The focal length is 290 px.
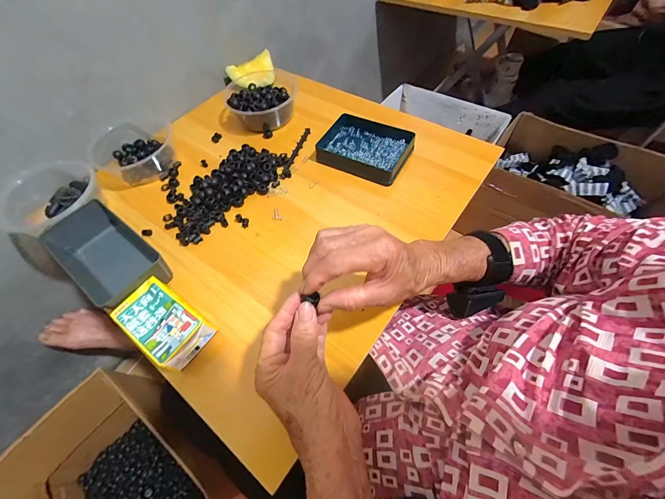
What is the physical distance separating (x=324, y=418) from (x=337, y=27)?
3.481 feet

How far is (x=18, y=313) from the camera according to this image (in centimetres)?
58.3

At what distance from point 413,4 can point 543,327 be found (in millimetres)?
1092

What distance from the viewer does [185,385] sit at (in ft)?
1.120

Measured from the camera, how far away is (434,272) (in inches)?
11.39

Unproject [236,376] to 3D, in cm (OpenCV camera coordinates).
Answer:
(-11.4, 15.0, 34.3)

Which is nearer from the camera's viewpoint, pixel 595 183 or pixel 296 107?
pixel 296 107

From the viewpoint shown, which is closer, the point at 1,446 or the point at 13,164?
the point at 13,164

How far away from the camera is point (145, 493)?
66.7cm

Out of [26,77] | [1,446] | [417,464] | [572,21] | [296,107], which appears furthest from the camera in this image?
[572,21]

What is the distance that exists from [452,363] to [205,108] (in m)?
0.685

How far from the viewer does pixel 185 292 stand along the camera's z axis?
1.333 feet

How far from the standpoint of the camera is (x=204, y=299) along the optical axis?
39.9cm

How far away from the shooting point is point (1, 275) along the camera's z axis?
532 millimetres

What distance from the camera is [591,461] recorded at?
0.578 feet

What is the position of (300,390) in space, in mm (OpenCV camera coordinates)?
(-25, 108, 223)

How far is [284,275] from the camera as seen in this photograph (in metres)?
0.410

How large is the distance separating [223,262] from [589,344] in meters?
0.411

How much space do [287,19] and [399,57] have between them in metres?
0.889

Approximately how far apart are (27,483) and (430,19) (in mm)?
1822

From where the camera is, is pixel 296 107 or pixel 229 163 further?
pixel 296 107

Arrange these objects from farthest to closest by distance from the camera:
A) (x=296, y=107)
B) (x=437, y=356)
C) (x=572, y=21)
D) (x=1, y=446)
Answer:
(x=572, y=21) → (x=1, y=446) → (x=296, y=107) → (x=437, y=356)

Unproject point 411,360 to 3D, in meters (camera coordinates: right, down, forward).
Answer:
(0.088, 0.122, 0.323)
